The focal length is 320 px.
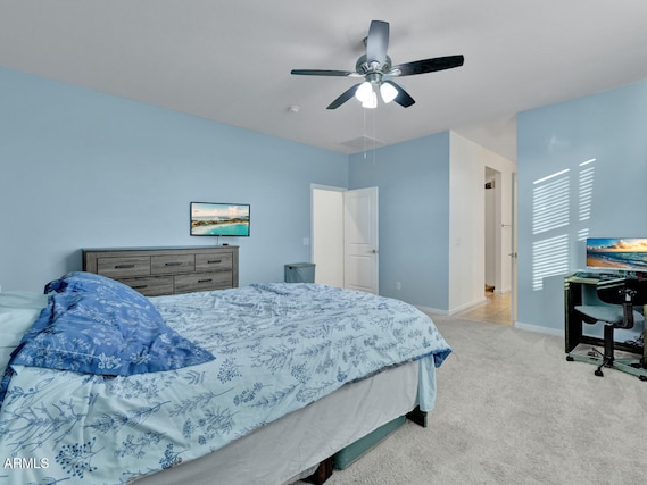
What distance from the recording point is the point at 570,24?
7.67 feet

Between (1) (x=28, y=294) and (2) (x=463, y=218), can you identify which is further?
(2) (x=463, y=218)

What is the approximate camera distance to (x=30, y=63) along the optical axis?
299cm

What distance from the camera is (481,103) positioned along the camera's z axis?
3724 millimetres

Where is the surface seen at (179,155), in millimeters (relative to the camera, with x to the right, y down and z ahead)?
(-1818, -1106, 4150)

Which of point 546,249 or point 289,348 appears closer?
point 289,348

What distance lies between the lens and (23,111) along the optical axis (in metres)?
3.17

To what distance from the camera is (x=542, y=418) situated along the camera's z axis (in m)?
2.11

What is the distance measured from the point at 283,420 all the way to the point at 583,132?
14.1 feet

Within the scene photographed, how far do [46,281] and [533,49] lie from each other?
4.96 m

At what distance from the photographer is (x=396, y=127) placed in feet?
15.2

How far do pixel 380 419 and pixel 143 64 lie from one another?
11.4 ft

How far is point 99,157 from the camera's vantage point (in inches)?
142

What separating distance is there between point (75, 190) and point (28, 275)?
3.07ft

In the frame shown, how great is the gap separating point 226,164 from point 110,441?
4.01m

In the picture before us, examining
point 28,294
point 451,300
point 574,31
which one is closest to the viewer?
point 28,294

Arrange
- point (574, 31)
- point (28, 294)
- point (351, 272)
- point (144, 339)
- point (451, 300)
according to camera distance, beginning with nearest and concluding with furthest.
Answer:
point (144, 339), point (28, 294), point (574, 31), point (451, 300), point (351, 272)

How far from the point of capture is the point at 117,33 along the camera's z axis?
2.55 m

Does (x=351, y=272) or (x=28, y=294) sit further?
(x=351, y=272)

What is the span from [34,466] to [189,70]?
318 centimetres

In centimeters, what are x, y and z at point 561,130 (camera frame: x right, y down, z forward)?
(280, -132, 373)

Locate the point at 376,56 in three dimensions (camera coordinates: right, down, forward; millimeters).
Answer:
(386, -1334, 2311)

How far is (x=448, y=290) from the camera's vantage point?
15.6 ft
